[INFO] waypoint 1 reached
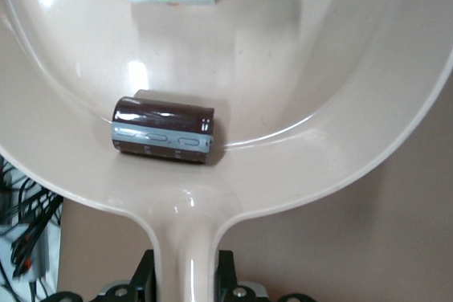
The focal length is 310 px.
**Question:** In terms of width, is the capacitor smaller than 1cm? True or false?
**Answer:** false

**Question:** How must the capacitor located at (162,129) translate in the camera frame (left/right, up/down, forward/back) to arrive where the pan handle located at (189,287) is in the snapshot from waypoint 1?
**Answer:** right by 1.5cm, then down by 7.1cm, then back by 2.3cm

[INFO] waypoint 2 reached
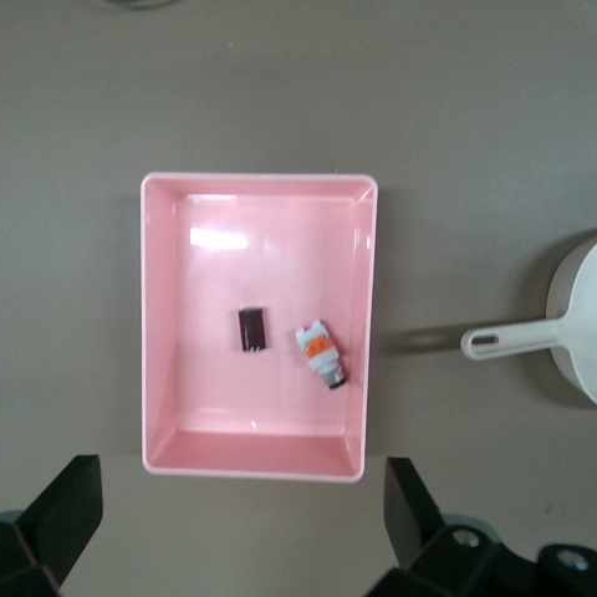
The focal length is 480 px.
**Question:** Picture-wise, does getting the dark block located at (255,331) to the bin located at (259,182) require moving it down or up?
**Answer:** up

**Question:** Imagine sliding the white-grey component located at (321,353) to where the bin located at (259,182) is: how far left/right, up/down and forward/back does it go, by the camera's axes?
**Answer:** left by 7.2cm, then up by 18.7cm, then back by 7.8cm

